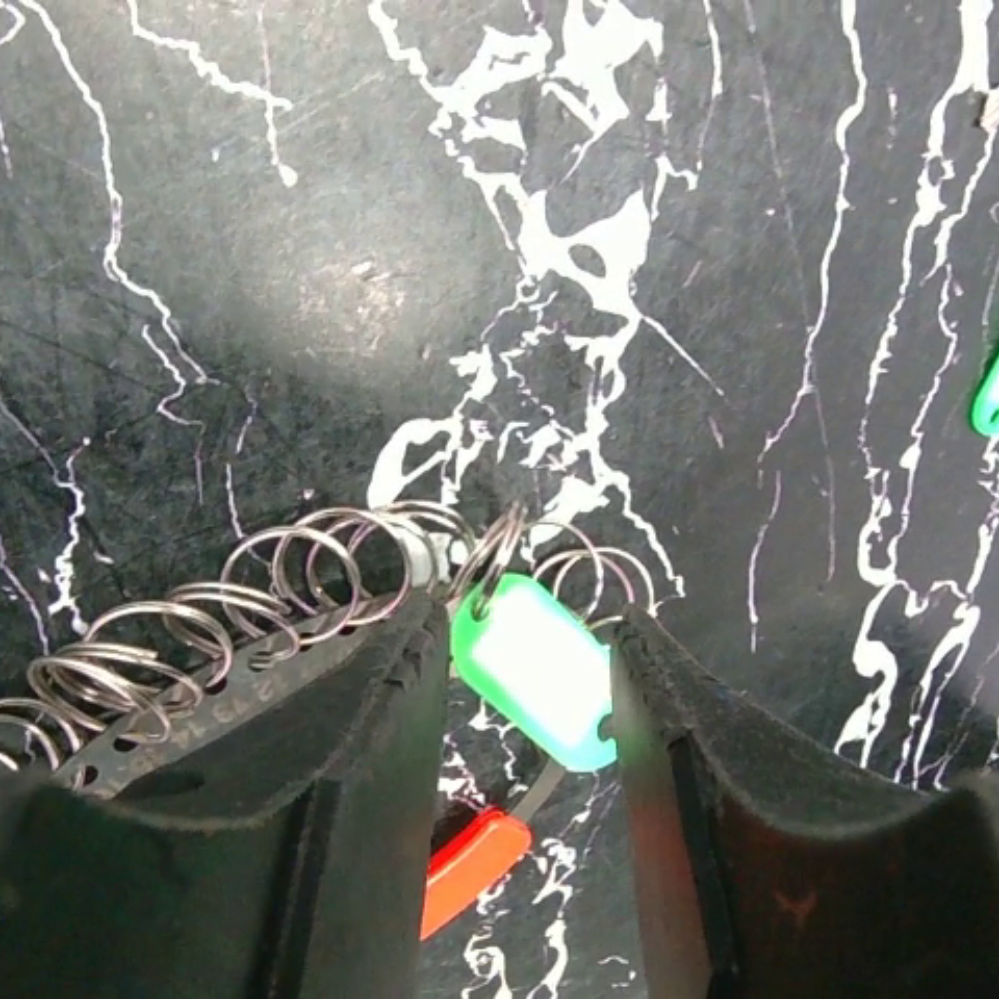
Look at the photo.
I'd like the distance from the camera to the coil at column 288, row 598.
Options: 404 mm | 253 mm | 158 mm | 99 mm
158 mm
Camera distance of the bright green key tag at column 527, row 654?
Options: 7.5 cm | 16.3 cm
16.3 cm
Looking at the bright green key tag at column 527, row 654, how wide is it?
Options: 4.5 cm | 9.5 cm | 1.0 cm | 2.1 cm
2.1 cm
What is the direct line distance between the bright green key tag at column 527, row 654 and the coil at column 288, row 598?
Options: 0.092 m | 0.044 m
0.044 m
